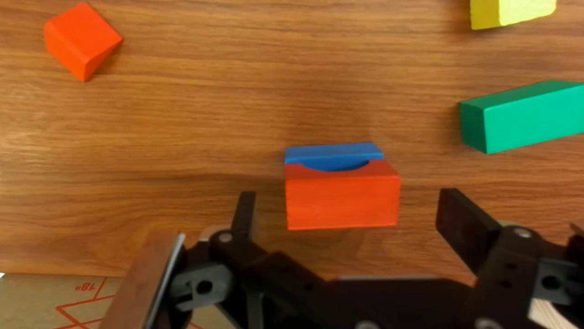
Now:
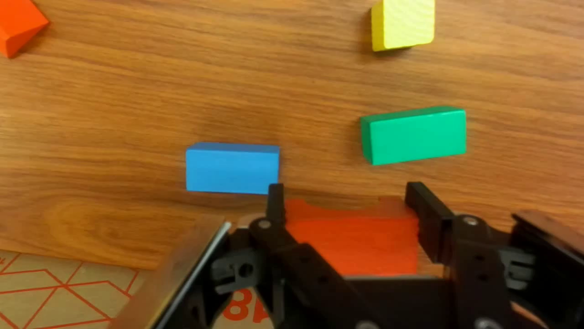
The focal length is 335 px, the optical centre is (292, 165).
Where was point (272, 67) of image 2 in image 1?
[361, 60]
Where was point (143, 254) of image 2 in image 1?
hidden
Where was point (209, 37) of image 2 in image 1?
[293, 35]
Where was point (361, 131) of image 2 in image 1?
[460, 117]
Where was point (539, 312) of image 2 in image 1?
on the gripper
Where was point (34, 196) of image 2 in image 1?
[120, 220]
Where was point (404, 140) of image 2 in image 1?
[520, 124]
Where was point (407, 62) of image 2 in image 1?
[510, 37]
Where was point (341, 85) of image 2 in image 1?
[437, 70]
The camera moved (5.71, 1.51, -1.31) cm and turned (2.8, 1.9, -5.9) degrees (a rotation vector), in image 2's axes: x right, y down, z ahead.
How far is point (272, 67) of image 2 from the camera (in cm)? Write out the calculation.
Match in image 1: (361, 60)
Lens distortion: small
Corrected for the turn = (361, 60) rotated by (-2.8, -1.9, 5.9) degrees = (358, 85)
Shift in x = 358 - 272 = 86 px
Pixels from centre = 358 - 292 = 66 px
Depth = (focal length · move right - pixels from centre · move ahead) / shift = (335 · 5.71 - 66 · (-1.31)) / 86 = (1912.85 - (-86.46)) / 86 = 1999.31 / 86 = 23.2 cm
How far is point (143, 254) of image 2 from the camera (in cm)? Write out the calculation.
Match in image 1: hidden, so can't triangulate
Depth ≈ 26.7 cm
